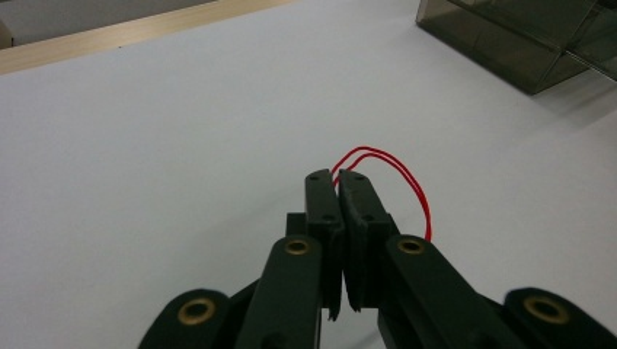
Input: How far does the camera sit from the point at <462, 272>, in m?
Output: The camera is 0.160 metres from the point at <462, 272>.
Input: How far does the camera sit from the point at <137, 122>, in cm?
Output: Approximately 22.7 centimetres.
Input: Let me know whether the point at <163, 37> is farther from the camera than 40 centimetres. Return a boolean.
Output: false
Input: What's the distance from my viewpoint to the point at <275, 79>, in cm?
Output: 26.1 centimetres.
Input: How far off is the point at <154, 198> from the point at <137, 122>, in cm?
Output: Somewhere around 7.3 centimetres.
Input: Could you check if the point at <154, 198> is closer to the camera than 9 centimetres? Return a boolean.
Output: false
